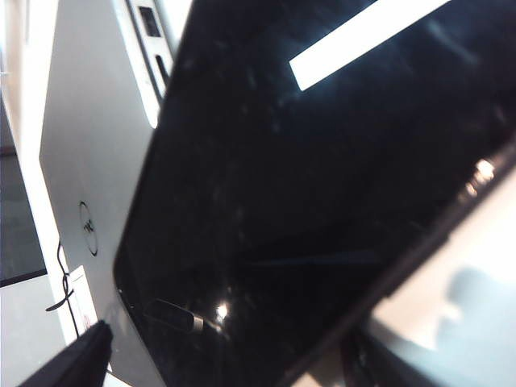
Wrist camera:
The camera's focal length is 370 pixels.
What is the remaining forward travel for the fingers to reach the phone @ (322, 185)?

0.010 m

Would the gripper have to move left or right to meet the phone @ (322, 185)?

right

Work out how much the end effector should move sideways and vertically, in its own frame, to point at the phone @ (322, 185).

right: 0.022 m and up: 0.039 m

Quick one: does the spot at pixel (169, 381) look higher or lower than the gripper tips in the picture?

lower

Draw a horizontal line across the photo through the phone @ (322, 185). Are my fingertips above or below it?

below

